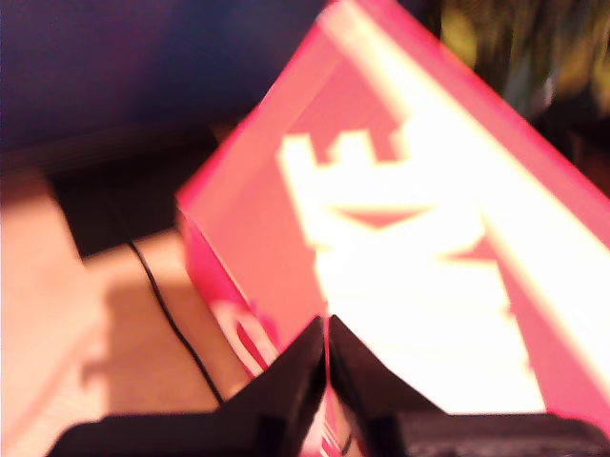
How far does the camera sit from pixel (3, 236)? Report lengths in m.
About 0.425 m.
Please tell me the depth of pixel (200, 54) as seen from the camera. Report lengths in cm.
About 33.5 cm.
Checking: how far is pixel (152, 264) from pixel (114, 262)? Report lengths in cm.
About 3.6 cm.
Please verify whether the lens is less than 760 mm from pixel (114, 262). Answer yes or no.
Yes.
